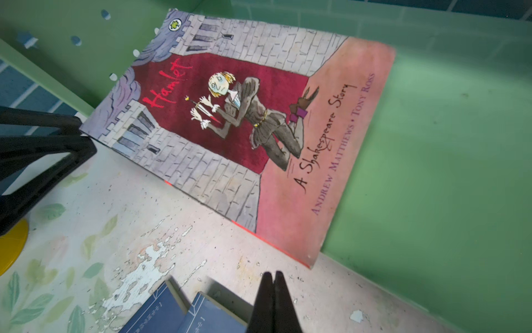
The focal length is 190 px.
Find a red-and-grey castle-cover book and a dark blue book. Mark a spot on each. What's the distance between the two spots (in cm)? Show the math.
Red-and-grey castle-cover book: at (241, 105), depth ≈ 12.8 cm
Dark blue book: at (209, 318), depth ≈ 18.6 cm
Difference in the image plane ≈ 18.2 cm
Depth difference = 18.6 - 12.8 = 5.8 cm
Total distance = sqrt(difference in the image plane^2 + depth difference^2) = sqrt(18.2^2 + 5.8^2) = 19.1 cm
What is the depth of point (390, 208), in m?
0.10
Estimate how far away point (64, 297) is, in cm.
23.6
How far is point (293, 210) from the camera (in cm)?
9.8
